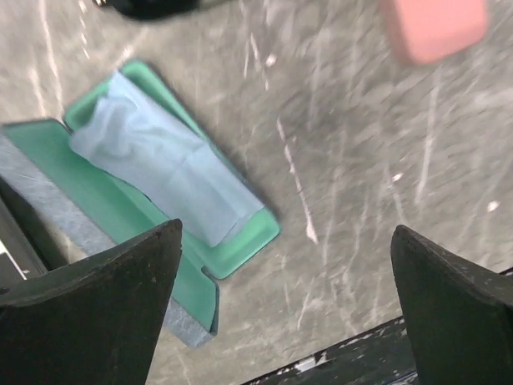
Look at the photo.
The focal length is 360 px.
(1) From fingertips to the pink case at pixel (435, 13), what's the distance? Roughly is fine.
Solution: around 21 cm
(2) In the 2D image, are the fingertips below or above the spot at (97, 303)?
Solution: above
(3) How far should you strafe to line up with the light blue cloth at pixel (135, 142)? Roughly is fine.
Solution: left 11 cm
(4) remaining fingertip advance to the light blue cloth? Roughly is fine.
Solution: around 10 cm
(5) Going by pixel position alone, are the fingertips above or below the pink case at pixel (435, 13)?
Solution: below
